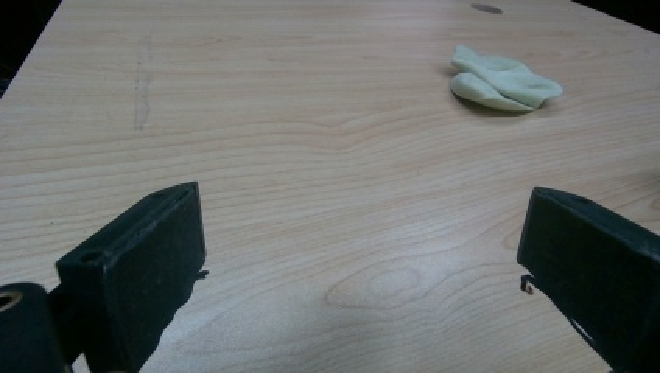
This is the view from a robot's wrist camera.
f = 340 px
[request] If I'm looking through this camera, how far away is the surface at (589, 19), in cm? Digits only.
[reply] 57.2
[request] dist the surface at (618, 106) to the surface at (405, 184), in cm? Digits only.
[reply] 26.2
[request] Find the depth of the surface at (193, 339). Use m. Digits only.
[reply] 0.123
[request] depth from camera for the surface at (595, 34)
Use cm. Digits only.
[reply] 49.6
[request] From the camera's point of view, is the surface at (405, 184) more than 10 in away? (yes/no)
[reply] no
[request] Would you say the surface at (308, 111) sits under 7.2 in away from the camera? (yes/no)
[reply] no
